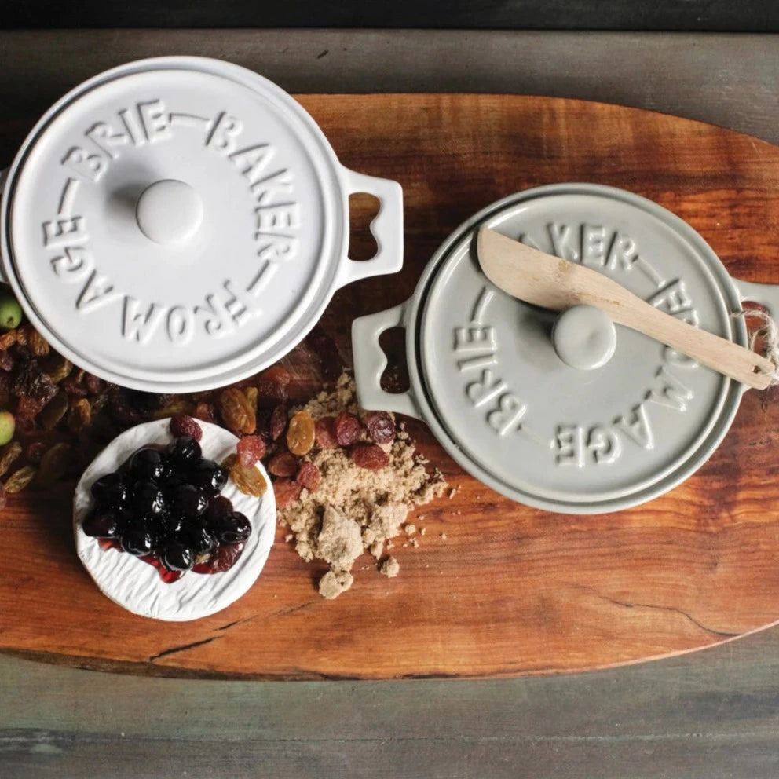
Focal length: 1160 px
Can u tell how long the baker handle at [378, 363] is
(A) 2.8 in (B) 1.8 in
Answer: (B) 1.8 in
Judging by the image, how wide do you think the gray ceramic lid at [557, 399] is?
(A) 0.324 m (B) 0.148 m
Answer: (B) 0.148 m
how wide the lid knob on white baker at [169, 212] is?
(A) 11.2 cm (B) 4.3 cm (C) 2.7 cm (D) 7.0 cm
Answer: (C) 2.7 cm
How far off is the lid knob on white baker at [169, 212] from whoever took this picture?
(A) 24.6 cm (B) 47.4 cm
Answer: (B) 47.4 cm
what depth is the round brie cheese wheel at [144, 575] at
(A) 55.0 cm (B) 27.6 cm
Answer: (A) 55.0 cm
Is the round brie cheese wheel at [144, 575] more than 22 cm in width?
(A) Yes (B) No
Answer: (B) No
